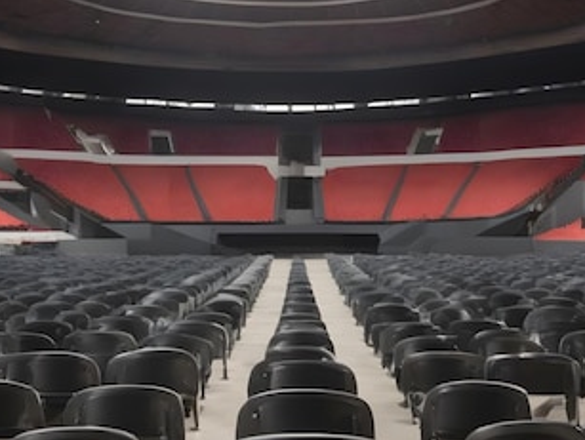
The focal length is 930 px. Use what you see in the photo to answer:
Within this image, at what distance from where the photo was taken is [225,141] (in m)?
51.5

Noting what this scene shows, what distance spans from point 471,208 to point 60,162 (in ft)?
67.1

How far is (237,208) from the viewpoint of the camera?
47.0m

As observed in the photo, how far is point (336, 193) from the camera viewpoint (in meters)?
48.3

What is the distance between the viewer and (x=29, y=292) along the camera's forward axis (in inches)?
508

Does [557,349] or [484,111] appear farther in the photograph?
[484,111]

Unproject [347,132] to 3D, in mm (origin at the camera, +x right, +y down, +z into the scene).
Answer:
(3063, -4858, 51693)

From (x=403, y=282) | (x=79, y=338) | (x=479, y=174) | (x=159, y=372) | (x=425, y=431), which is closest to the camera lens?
(x=425, y=431)

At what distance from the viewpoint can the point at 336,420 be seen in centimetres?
457

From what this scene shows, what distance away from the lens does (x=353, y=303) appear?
15.0 m

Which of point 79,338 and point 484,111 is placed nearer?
point 79,338

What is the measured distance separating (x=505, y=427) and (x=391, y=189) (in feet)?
144

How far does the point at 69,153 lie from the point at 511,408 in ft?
146

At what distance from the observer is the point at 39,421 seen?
5238mm

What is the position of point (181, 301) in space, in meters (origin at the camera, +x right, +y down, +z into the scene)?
(-1.49, 1.11, 12.61)

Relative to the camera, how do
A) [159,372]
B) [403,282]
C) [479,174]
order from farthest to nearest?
[479,174], [403,282], [159,372]

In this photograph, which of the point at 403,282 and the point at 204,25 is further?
the point at 204,25

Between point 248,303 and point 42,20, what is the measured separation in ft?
81.2

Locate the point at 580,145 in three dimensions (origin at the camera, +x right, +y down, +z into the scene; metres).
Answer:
(13.91, -3.59, 45.02)

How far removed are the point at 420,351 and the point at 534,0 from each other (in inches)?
1135

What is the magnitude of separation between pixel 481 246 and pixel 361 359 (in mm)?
26634

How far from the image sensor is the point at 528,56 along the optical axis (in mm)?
41231

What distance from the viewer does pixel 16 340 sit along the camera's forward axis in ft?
24.2
